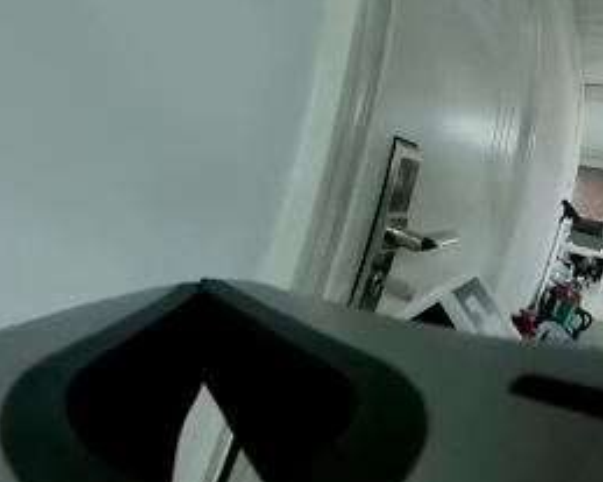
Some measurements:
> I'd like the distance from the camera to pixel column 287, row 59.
11.4 inches
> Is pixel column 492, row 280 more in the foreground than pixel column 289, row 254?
Nope
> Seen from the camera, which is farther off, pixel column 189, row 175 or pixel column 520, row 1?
Pixel column 520, row 1
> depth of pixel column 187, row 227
11.1 inches
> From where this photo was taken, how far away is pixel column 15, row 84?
5.7 inches
